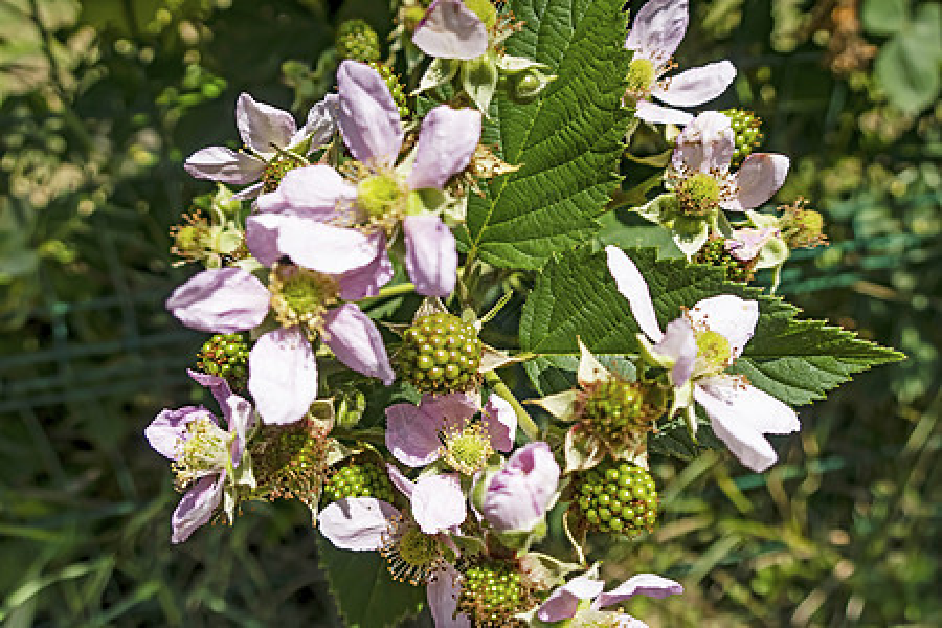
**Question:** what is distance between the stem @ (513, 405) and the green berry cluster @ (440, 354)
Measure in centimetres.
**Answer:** 2.0 centimetres or so.

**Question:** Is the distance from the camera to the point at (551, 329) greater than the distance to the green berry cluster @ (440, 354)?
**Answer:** yes

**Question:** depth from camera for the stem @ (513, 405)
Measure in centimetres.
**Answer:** Around 19.3 centimetres.

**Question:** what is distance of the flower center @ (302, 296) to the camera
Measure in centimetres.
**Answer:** Around 17.9 centimetres.

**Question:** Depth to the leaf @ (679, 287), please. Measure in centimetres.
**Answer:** Close to 19.6 centimetres.

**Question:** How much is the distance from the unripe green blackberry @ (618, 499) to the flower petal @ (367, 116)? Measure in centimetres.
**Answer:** I'd say 6.4 centimetres.

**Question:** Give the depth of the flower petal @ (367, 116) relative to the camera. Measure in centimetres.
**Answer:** Roughly 17.8 centimetres.

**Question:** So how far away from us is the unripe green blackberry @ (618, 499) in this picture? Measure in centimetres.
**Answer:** Around 18.2 centimetres.

